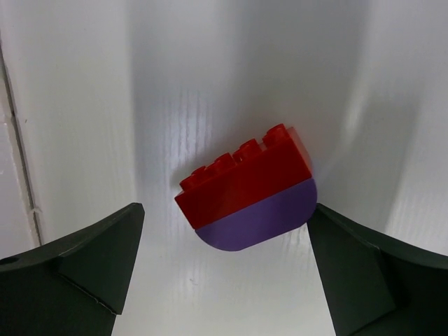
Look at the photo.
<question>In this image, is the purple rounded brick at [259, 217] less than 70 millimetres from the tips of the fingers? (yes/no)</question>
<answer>yes</answer>
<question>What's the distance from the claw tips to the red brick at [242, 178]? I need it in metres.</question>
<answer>0.036</answer>
